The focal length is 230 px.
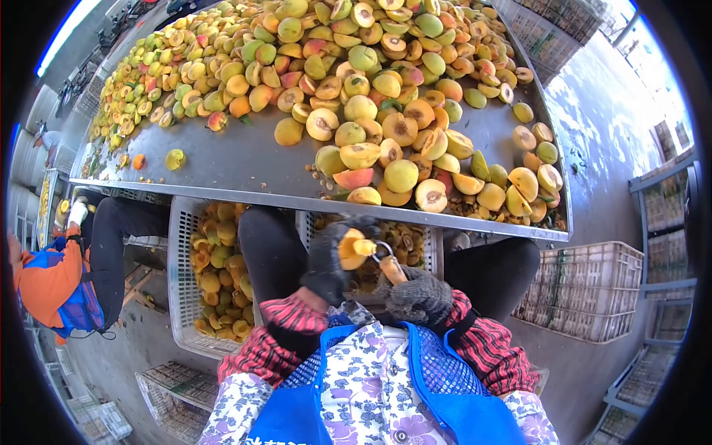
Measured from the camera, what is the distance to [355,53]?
1.331 ft

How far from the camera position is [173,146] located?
0.48 m

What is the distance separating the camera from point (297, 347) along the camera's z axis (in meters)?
0.30

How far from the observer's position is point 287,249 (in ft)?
1.28

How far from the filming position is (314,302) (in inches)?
11.85

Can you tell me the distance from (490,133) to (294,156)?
46.7 cm

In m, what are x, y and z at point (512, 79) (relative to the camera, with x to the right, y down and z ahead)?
(0.447, -0.396, 0.442)

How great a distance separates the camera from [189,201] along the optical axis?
0.66m

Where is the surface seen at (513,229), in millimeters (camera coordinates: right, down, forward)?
(308, 20, 366)

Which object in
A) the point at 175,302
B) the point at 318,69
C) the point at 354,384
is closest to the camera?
the point at 354,384

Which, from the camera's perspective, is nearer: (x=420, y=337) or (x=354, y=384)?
(x=354, y=384)

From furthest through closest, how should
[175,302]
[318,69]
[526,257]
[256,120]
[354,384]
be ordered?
[175,302]
[256,120]
[318,69]
[526,257]
[354,384]

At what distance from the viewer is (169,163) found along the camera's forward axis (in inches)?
17.77

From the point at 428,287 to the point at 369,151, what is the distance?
240 mm

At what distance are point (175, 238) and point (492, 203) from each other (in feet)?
2.91

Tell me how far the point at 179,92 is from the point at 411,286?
2.591 ft

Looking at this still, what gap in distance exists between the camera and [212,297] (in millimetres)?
647

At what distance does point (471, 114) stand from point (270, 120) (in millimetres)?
495

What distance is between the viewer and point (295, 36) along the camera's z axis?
1.258 feet

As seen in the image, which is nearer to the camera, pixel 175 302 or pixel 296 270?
pixel 296 270

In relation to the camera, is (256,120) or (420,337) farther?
(256,120)

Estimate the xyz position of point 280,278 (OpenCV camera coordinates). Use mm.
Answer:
(-131, 106, 379)

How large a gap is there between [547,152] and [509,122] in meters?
0.14
